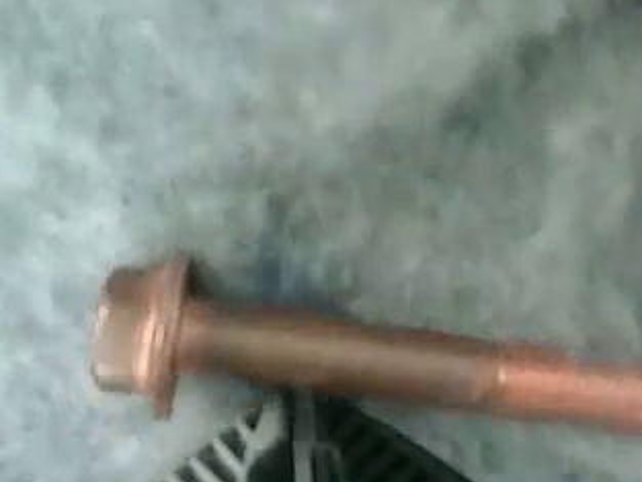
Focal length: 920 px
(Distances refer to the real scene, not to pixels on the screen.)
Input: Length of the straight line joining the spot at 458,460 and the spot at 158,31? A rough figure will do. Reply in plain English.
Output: The distance of the spot at 458,460 from the spot at 158,31 is about 8 centimeters.
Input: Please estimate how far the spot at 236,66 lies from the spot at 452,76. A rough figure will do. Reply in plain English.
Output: Straight-line distance, the spot at 236,66 to the spot at 452,76: 3 centimeters.
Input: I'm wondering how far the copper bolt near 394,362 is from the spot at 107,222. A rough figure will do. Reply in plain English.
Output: From the spot at 107,222 to the copper bolt near 394,362 it is 5 centimeters.
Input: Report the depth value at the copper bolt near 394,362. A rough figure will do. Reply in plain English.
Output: From the lens, the copper bolt near 394,362 is about 13 centimeters away.
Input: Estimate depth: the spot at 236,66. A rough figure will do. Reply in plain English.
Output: Relative to the camera, the spot at 236,66 sits at a depth of 13 centimeters.
